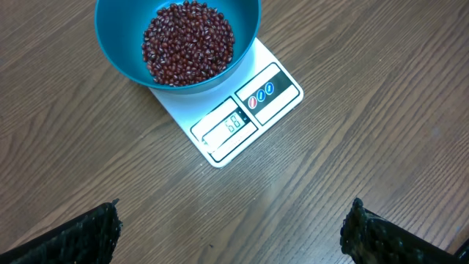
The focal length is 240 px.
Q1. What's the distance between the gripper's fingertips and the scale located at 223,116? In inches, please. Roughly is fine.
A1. 8 in

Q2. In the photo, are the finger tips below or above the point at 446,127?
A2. below

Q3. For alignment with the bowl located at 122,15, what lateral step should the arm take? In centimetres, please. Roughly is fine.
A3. left 13 cm

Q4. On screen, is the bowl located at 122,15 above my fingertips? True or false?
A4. true

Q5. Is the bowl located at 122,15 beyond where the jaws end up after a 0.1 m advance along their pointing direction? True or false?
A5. true

